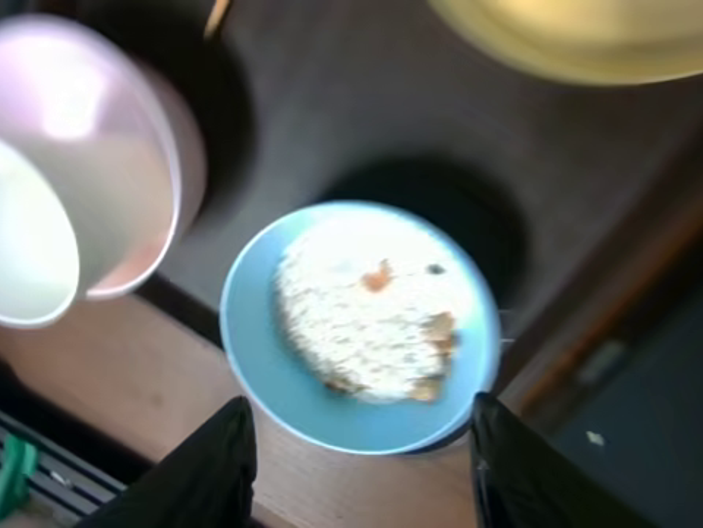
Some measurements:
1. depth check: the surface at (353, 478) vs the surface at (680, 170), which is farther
the surface at (353, 478)
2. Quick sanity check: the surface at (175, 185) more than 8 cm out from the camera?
yes
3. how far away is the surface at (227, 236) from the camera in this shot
about 25.4 cm
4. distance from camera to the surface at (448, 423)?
about 21.8 cm
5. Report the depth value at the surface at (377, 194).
about 22.8 cm
